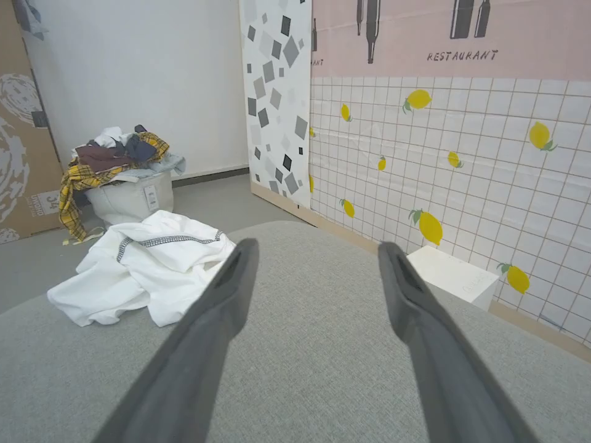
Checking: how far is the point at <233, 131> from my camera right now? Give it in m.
2.056 m.
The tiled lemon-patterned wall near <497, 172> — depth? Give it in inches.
28.6 in.
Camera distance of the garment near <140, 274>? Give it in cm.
36.6 cm.
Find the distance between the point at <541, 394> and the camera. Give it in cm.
24.6 cm.
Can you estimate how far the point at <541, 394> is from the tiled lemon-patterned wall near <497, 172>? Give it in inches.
24.5 in.
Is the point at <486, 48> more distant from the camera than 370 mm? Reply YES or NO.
YES.
